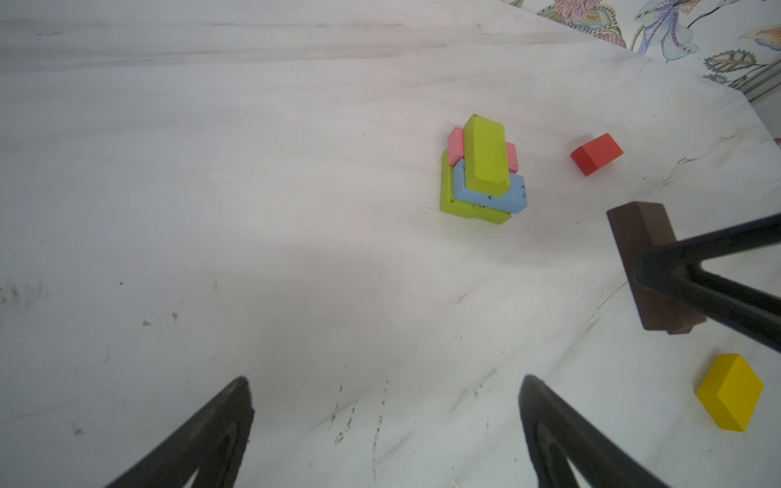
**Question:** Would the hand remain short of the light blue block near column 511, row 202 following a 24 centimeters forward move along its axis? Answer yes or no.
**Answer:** No.

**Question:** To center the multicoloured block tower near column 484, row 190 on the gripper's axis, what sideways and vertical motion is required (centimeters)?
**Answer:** Right 7.8 centimeters and up 2.3 centimeters.

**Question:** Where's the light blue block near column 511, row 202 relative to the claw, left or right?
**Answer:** Right.

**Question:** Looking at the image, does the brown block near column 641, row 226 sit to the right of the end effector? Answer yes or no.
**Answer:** Yes.

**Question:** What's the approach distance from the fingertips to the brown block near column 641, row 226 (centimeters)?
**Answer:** 6.3 centimeters.

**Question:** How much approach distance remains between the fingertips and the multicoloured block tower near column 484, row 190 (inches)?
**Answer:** 5.6 inches.

